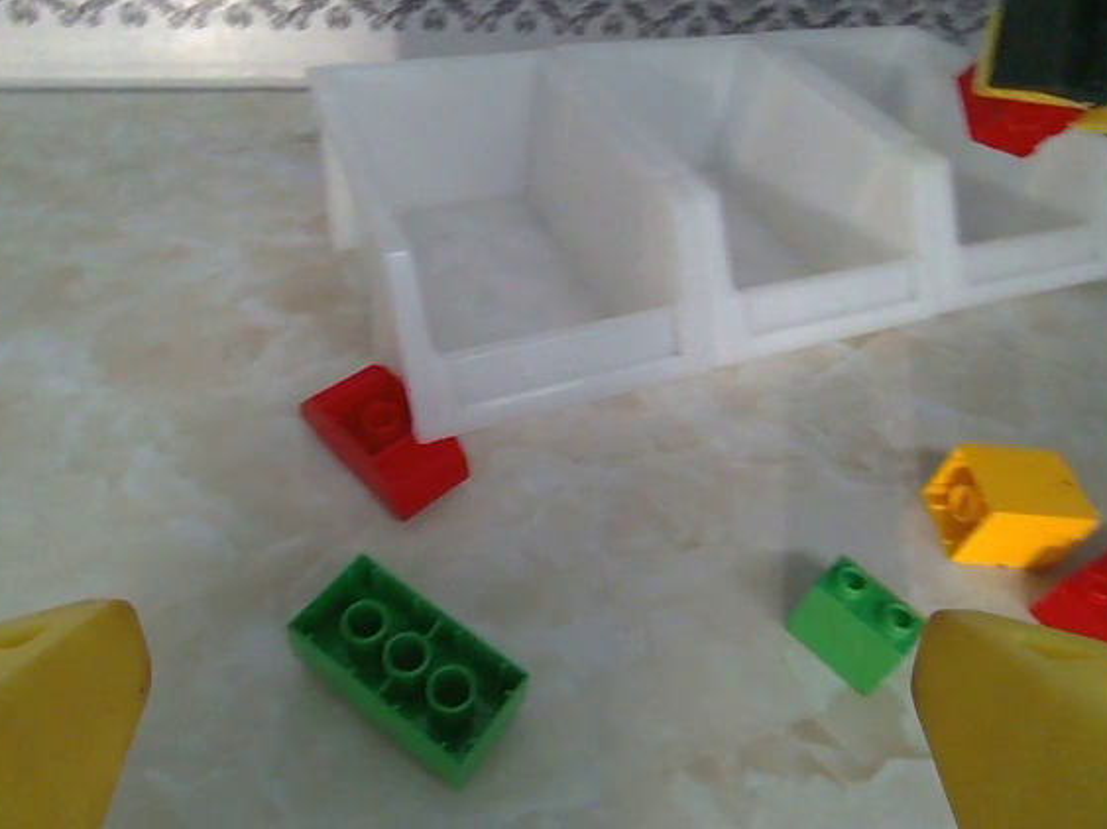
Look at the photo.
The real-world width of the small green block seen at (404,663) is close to 3.4 centimetres.
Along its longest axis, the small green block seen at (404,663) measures 6.4 centimetres.
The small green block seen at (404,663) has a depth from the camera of 22.1 centimetres.
